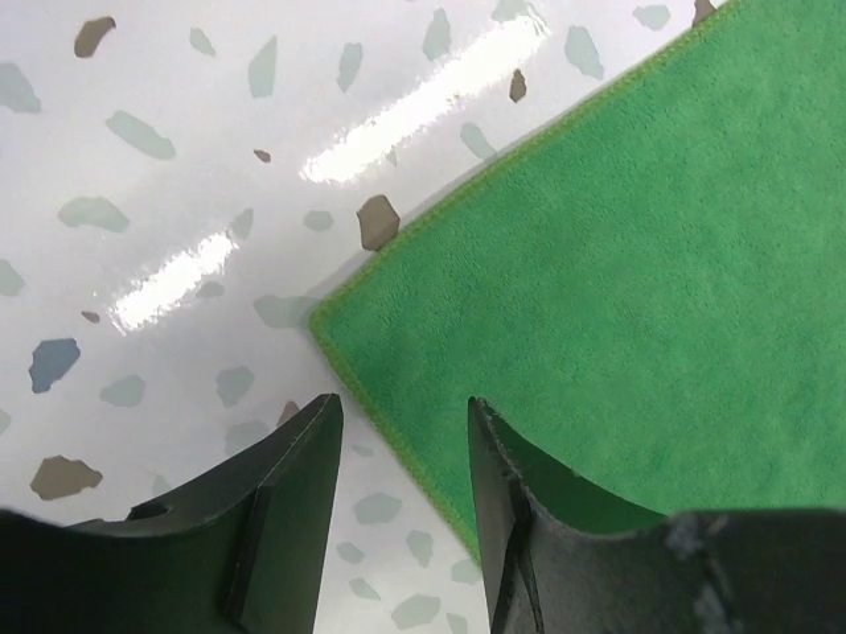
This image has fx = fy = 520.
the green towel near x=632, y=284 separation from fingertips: 107 millimetres
